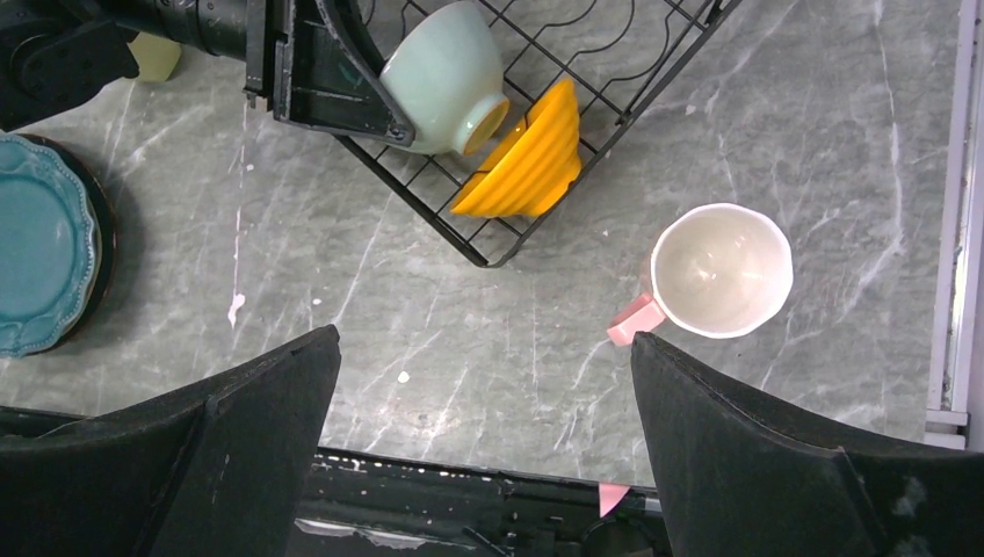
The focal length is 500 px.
lateral correction for the dish rack at <585, 43>	right
measured depth of the dish rack at <585, 43> (centimetres)	43
the pink mug at <718, 269> left/right of gripper	right
the pink mug at <718, 269> forward separation from the gripper tips along the gripper's axis (centimetres)	18
